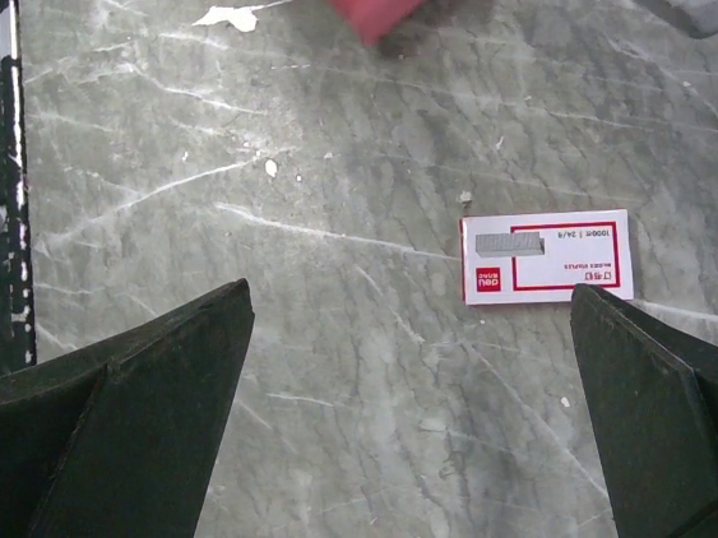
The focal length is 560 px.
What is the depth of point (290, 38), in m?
0.274
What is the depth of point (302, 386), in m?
0.252
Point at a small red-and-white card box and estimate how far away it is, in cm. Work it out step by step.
Location: (532, 254)
Endpoints: (463, 261), (630, 254)
Apparent span = √((630 − 463)² + (261 − 254)²) = 167 px
Real span ≈ 6.8 cm
Depth = focal length × real span ÷ apparent span = 560 × 6.8 ÷ 167 = 22.8 cm
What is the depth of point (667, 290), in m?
0.234
